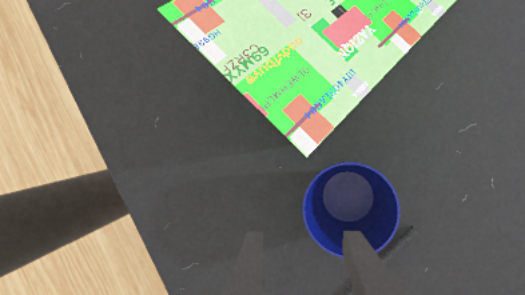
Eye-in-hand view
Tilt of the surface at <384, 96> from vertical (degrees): 90
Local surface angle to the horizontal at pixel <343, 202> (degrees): 0
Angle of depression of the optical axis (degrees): 81
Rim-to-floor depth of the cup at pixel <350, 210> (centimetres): 5.3
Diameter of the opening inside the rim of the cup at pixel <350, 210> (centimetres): 5.8
